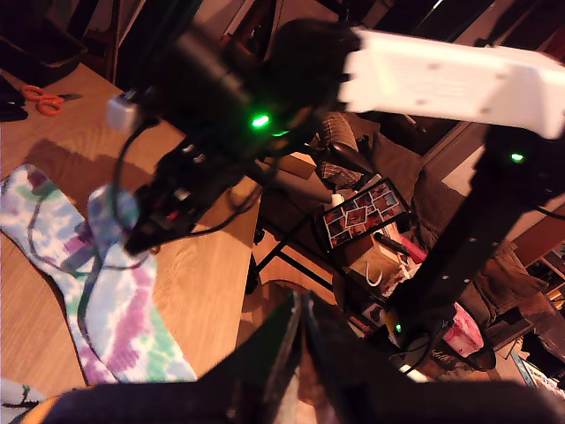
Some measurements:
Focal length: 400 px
The real-world distance between pixel (286,144) and pixel (373,185) is approximately 1.30 meters.
The camera is separated from pixel (262,145) by 0.34 meters.
Pixel (373,185) is more remote from the camera than pixel (286,144) by 1.26 meters.
The depth at pixel (510,133) is 0.40 meters.
The depth at pixel (370,229) is 1.49 meters.
The z-distance from the camera to pixel (107,91) is 0.65 meters.
